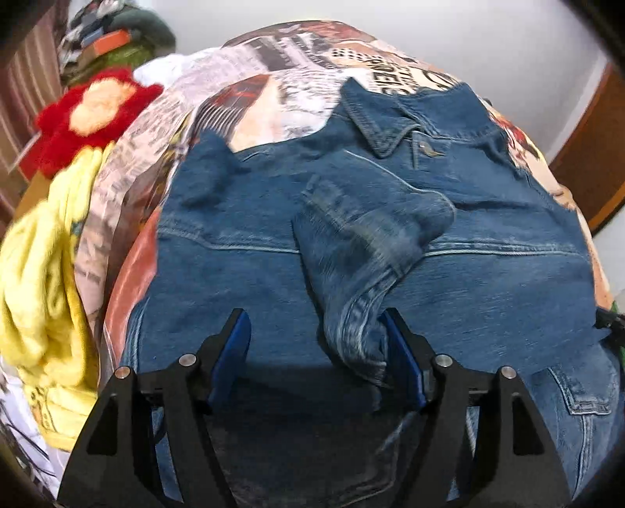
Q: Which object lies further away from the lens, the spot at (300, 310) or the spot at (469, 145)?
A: spot at (469, 145)
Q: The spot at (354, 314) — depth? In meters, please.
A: 0.112
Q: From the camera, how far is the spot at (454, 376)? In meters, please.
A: 0.060
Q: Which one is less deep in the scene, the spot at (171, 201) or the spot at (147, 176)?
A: spot at (171, 201)
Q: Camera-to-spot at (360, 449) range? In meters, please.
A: 0.089
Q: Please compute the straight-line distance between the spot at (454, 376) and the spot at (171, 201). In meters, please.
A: 0.192
